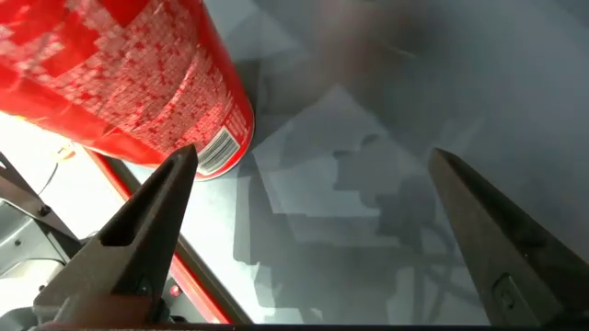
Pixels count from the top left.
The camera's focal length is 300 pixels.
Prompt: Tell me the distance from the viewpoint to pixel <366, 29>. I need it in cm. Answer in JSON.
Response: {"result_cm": 20.4}

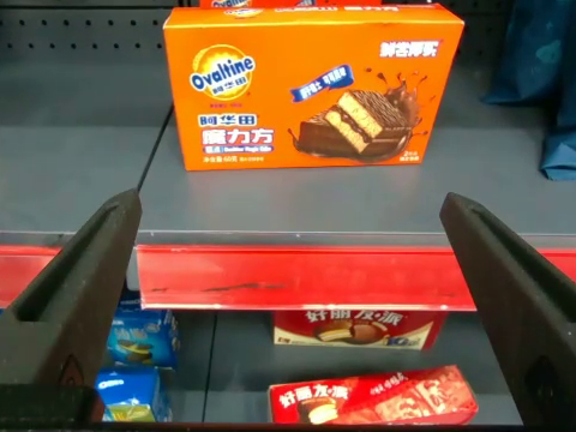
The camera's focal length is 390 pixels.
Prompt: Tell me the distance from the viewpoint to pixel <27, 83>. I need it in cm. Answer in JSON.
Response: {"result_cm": 40.6}

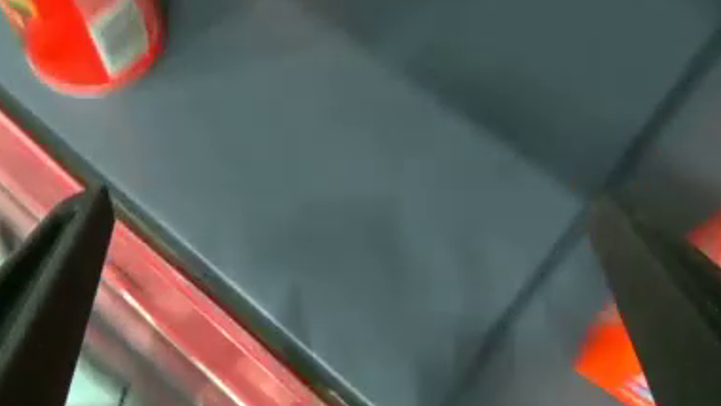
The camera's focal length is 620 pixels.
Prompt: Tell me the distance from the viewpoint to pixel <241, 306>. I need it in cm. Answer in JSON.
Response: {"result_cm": 25.6}

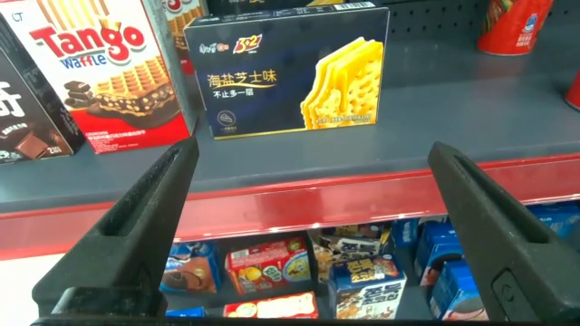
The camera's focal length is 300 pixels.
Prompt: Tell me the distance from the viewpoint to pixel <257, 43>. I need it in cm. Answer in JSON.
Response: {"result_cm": 23.7}

